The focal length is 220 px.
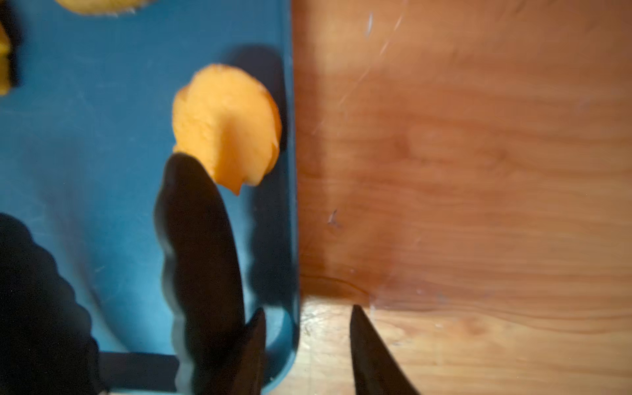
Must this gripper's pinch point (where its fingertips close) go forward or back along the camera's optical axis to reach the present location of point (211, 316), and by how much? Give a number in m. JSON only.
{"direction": "back", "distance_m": 0.030}

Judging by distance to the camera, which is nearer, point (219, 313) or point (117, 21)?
point (219, 313)

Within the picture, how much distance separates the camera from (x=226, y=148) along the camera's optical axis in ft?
0.263

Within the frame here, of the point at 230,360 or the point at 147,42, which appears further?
the point at 147,42

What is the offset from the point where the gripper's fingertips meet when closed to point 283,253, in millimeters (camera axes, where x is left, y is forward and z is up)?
(12, 4, 25)

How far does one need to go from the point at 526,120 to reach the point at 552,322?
0.085 metres

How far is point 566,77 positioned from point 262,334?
0.151 m

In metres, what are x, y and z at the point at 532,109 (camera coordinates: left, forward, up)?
(-0.090, 0.089, 0.031)

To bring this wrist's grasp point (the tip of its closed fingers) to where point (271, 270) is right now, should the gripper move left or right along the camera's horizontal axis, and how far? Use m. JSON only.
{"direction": "left", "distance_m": 0.018}

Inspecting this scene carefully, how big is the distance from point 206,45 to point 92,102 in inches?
2.30

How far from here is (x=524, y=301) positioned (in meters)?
0.099

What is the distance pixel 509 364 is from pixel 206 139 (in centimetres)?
16.2

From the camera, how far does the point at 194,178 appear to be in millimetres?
65

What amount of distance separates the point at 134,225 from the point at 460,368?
168 mm

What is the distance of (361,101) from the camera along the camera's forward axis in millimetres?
94

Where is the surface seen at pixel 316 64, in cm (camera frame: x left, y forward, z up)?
(-0.3, 9.3, 5.0)

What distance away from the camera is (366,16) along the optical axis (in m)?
0.089

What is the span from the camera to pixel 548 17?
8.5 cm

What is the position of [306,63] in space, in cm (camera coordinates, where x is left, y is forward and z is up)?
(0.1, 9.3, 5.1)

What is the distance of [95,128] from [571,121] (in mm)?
202

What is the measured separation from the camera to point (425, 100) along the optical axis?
0.302 feet

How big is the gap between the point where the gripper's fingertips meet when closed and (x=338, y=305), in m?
0.018

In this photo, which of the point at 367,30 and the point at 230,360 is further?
the point at 367,30

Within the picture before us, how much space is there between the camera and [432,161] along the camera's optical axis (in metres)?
0.095

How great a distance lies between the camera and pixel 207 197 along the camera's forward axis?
0.069m
